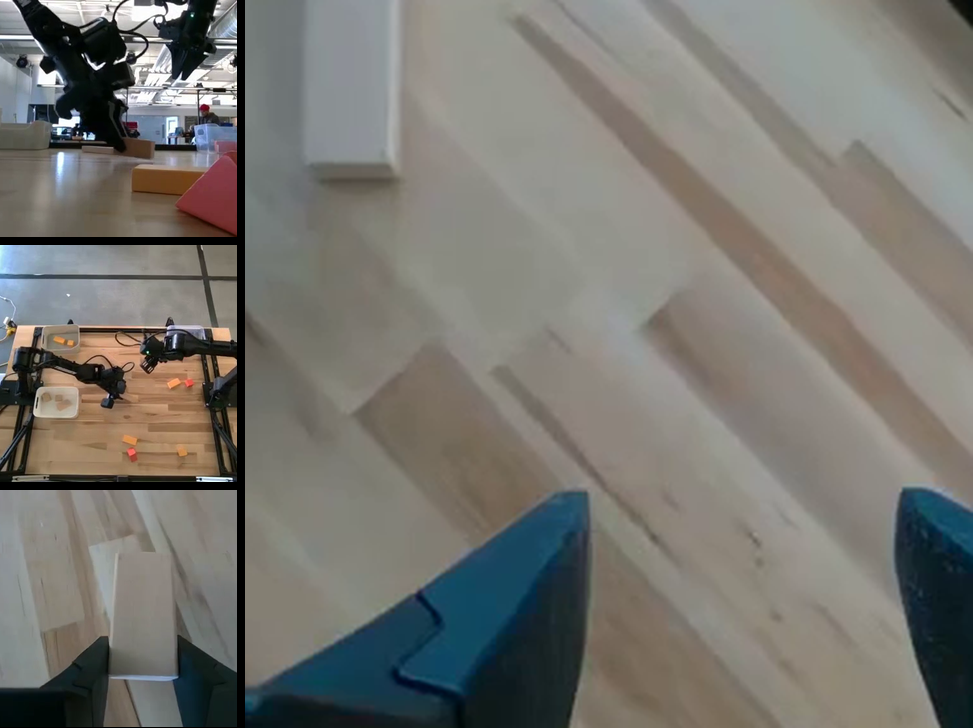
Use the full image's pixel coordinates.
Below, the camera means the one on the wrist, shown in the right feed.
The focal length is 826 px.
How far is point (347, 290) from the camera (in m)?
0.279
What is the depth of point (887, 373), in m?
0.309
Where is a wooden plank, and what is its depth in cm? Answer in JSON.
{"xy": [355, 51], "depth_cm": 27.7}
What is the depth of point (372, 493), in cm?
27.3
